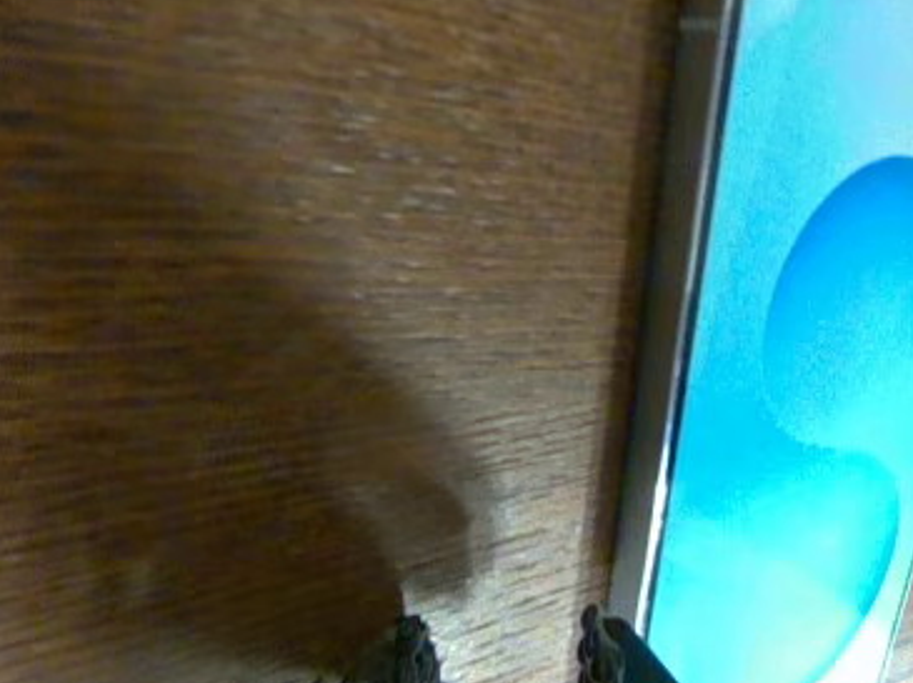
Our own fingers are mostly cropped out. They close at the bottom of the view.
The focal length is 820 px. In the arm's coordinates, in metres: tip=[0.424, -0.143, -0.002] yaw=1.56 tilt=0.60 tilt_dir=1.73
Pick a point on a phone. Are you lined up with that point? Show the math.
Phone: at (874, 33)
Spot straight below the gripper: (467, 615)
Error right in the picture ≈ 0.048 m
Error up in the picture ≈ 0.069 m
Picture right, in the arm's axes = (cos(yaw), sin(yaw)) = (cos(1.56), sin(1.56)) = (0.011, 1.000)
Picture up, in the arm's axes = (-sin(yaw), cos(yaw)) = (-1.000, 0.011)
Move = error right * picture right + error up * picture up = 0.048 * (0.011, 1.000) + 0.069 * (-1.000, 0.011) = (-0.068, 0.049) m
Target = tip + move = (0.424, -0.143) + (-0.068, 0.049) = (0.356, -0.094) m
Length of the move = sqrt((-0.068)^2 + 0.049^2) = 0.084 m
Lined up (within 0.02 m)? 0.084 >= 0.02, so no
